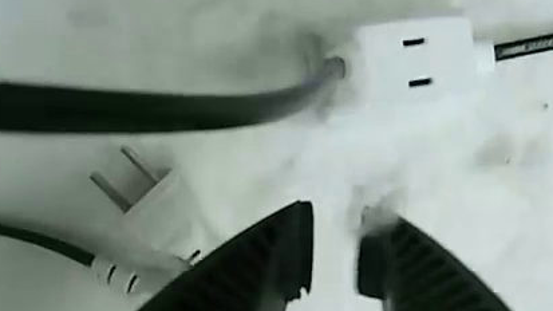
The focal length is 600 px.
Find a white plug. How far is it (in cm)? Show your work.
Pixel: (414, 60)
Opposite edges: (347, 69), (493, 52)
Size in pixels = sqrt((493 - 347)**2 + (69 - 52)**2) = 147 px
Real size ~ 4.8 cm
Depth = focal length * real size / size in pixels = 600 * 4.8 / 147 = 19.6 cm
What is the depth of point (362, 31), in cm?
19.0
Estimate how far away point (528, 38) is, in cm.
19.7
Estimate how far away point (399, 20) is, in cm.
19.4
